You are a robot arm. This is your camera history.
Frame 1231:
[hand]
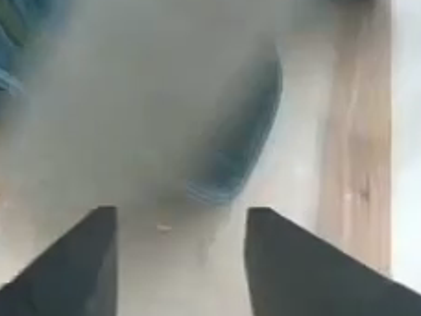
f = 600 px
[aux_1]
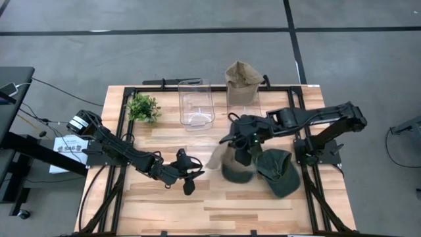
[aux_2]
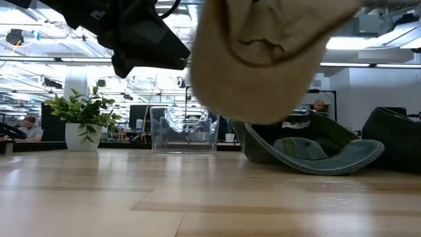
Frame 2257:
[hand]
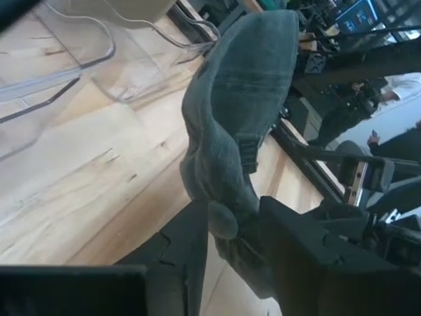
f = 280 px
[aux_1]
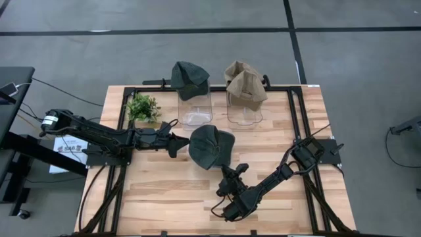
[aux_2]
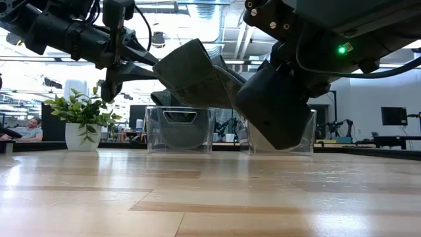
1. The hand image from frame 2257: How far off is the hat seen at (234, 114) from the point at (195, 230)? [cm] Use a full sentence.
The direct distance between the point at (195, 230) and the hat seen at (234, 114) works out to 9.4 centimeters.
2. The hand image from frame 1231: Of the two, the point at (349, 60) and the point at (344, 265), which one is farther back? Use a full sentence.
From the camera's viewpoint, the farther of the point at (349, 60) and the point at (344, 265) is the point at (349, 60).
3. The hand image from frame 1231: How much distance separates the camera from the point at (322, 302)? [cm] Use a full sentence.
The estimated depth of the point at (322, 302) from the camera is 7.7 centimeters.
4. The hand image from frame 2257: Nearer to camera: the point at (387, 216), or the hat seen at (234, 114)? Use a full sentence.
In the comparison between the point at (387, 216) and the hat seen at (234, 114), the closer to the camera is the hat seen at (234, 114).
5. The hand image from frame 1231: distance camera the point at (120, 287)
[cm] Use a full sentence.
The point at (120, 287) appears at a camera distance of 24.3 centimeters.
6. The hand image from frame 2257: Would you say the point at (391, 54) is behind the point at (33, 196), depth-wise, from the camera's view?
yes
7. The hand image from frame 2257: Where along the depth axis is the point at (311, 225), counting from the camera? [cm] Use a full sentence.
Judging by eye, the point at (311, 225) is 7.9 centimeters from the camera.
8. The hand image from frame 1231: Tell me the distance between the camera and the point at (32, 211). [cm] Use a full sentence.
The point at (32, 211) lies at roughly 25.1 centimeters from the camera.
